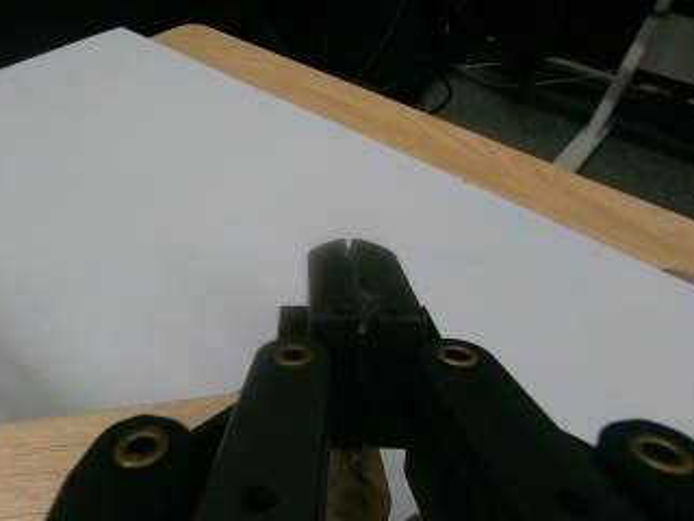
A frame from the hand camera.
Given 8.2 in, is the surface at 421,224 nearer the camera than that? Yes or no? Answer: no
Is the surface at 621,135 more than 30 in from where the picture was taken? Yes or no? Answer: yes
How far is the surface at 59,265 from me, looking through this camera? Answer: about 10.0 in
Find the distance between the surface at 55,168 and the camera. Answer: about 12.3 in
